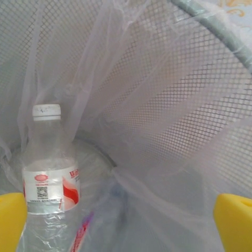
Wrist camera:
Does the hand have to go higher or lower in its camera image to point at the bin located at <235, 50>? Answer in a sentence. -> Shift up, then it points at the bin located at <235, 50>.
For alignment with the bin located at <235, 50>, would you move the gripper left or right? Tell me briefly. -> From what I can see, right.
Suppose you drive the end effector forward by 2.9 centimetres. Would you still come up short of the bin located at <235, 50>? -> Yes.
